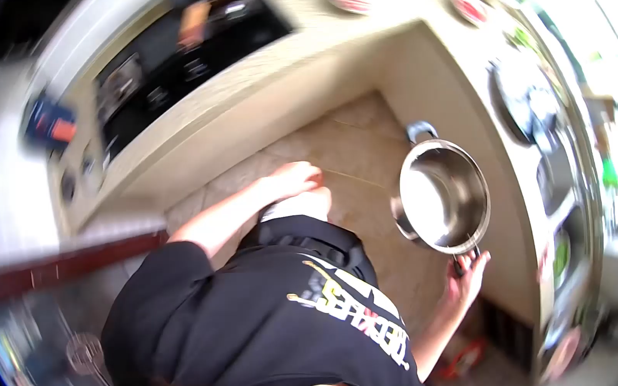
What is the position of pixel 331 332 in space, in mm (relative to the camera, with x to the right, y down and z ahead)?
(21, 132, 197)

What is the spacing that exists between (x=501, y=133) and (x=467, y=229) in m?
0.37

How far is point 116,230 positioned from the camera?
89.3 centimetres

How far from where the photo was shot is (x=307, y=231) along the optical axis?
0.43 metres

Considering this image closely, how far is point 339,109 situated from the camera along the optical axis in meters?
1.27

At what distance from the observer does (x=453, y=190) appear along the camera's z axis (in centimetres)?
45.2

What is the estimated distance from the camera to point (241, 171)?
4.662 ft

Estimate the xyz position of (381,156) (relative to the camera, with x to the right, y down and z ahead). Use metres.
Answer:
(0.437, -0.218, 1.383)

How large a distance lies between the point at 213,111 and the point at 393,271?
1207mm

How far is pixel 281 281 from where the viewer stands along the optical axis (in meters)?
0.21

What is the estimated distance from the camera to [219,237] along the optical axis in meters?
0.38

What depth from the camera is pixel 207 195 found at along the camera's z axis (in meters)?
1.45

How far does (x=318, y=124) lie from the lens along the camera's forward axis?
1.33 meters

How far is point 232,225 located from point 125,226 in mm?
1039

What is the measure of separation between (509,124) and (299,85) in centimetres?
72.2

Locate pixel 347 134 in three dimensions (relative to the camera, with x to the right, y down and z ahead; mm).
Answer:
(220, -342, 1340)
